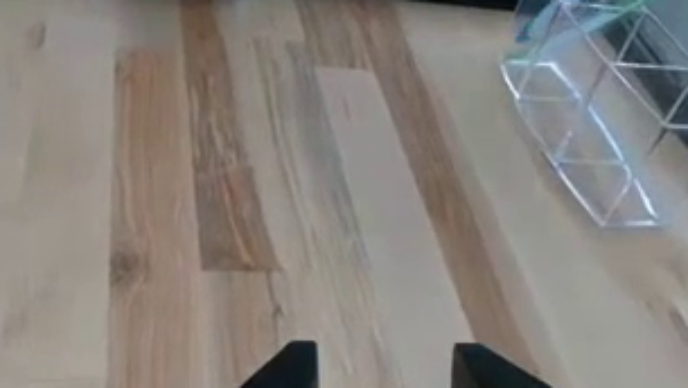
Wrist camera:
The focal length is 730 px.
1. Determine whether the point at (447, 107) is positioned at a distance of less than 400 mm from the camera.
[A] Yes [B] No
[B] No
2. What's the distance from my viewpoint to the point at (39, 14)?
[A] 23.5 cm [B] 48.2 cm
[B] 48.2 cm
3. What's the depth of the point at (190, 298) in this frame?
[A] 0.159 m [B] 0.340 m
[B] 0.340 m
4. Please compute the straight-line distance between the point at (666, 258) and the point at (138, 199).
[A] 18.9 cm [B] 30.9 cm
[B] 30.9 cm
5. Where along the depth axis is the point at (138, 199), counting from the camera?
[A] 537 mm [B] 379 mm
[B] 379 mm
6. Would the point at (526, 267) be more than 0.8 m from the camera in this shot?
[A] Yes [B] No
[B] No
